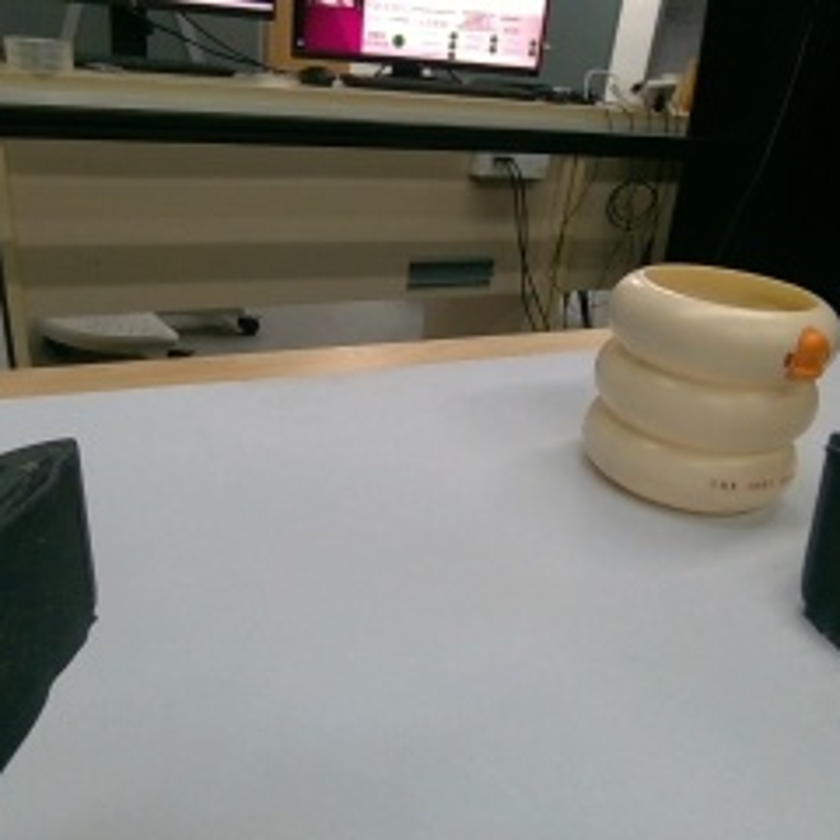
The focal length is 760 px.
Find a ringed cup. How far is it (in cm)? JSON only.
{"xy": [708, 386], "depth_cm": 33.3}
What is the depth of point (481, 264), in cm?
169.4
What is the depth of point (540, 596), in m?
0.291
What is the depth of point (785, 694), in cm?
25.2
